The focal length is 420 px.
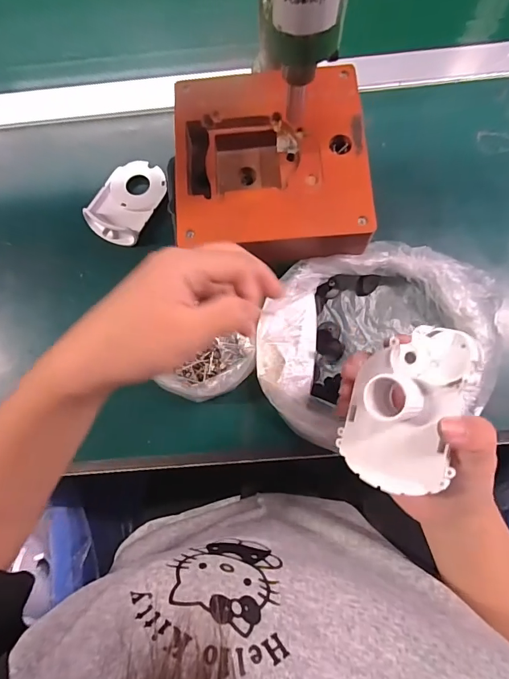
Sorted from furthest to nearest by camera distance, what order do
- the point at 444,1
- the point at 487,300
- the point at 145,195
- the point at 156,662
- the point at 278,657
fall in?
the point at 444,1 > the point at 145,195 > the point at 487,300 > the point at 278,657 > the point at 156,662

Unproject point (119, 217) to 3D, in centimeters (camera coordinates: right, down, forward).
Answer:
(-12.7, -11.5, 39.2)

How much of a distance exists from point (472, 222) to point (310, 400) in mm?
228

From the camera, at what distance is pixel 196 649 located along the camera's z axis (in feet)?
0.644

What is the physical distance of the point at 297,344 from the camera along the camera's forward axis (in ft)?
1.103

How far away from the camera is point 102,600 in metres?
0.214

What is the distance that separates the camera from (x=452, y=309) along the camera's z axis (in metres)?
0.344

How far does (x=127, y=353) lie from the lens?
211 mm

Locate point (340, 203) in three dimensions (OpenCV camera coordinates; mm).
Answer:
(66, -104, 319)

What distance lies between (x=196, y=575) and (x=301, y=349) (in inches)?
6.95

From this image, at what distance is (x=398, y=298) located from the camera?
0.367m

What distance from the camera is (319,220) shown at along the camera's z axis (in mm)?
319

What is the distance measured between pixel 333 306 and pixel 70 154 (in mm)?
304

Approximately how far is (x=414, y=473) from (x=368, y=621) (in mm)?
86

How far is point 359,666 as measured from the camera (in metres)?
0.216

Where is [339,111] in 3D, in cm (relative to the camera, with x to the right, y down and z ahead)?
(6.8, -18.2, 33.3)

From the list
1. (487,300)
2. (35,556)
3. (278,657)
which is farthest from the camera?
(35,556)

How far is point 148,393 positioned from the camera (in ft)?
1.163

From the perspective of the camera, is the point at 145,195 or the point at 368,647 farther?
the point at 145,195

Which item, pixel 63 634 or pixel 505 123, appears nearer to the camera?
pixel 63 634

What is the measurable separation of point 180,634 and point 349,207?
0.291 m

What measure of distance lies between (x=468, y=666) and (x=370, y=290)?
0.263 m

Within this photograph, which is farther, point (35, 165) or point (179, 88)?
point (35, 165)
